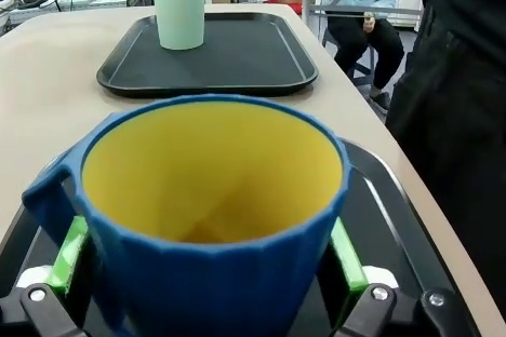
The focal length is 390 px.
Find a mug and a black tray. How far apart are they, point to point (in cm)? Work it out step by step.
Mug: at (210, 196), depth ≈ 14.3 cm
Black tray: at (251, 54), depth ≈ 53.9 cm
Difference across the image ≈ 12.6 cm
Depth difference = 53.9 - 14.3 = 39.6 cm
Distance = √(difference across the image² + depth difference²) = √(12.6² + 39.6²) = 41.6 cm
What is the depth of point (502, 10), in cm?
27.9
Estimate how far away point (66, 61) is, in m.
0.556
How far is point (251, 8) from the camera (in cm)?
80.8
